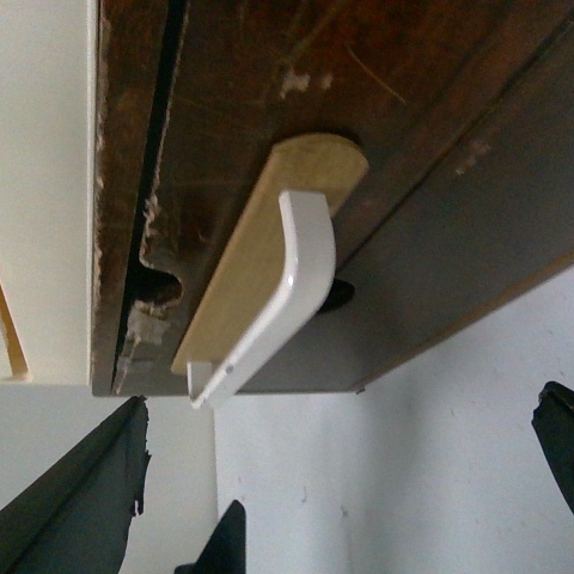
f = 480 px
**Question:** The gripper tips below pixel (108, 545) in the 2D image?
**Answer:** no

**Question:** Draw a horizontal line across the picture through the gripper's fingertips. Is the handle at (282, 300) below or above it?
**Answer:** above

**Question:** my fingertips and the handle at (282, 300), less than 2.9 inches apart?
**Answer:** yes

